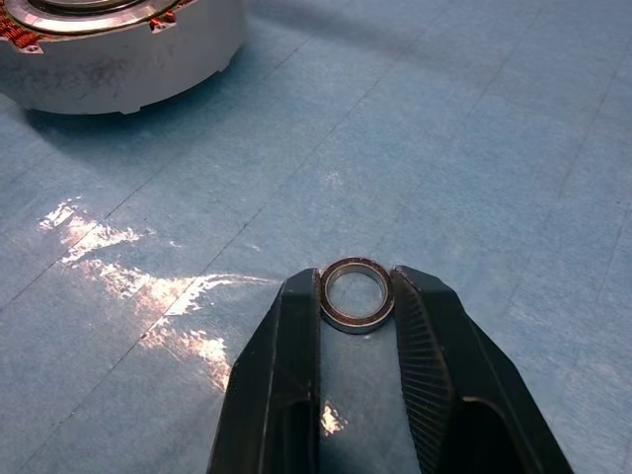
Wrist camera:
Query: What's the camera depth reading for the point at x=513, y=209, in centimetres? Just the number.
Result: 12.0
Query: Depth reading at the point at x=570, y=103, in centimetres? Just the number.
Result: 14.7
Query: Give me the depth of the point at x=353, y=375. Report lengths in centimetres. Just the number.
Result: 9.3
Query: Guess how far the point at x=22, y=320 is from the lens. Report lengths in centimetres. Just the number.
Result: 10.1
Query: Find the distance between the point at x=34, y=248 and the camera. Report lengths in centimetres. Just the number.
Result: 11.3
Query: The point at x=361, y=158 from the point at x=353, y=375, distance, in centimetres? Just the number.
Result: 7.1
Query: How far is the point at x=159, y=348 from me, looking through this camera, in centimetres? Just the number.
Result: 9.7
